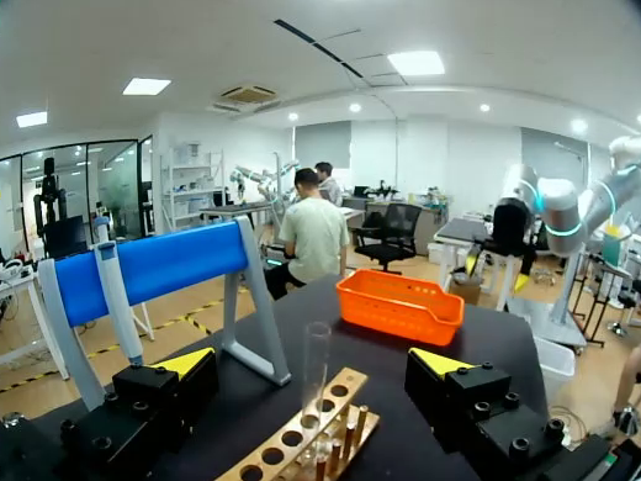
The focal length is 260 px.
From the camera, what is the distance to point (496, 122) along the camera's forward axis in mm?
3905

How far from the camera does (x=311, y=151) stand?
6.14m

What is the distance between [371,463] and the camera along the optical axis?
0.24m

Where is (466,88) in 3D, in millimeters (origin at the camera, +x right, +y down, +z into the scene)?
(2057, -2162, 2798)

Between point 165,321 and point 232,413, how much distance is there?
1966mm

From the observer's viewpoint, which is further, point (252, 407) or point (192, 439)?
point (252, 407)

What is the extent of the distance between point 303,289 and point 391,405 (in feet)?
1.57

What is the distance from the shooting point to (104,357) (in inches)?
49.67

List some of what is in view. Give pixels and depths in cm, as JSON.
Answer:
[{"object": "tube", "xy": [317, 343], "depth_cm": 19.9}]

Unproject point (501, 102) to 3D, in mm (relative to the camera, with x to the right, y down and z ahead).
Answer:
(2767, -2143, 2882)

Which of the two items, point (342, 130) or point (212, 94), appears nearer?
point (212, 94)

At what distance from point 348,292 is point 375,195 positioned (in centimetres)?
430.6

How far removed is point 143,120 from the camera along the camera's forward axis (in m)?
4.03

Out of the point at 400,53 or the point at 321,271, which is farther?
the point at 400,53

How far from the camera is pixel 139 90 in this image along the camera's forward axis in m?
2.59

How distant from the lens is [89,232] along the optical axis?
12.536 feet

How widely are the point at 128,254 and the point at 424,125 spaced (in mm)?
5406

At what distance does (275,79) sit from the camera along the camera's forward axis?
3.24 m
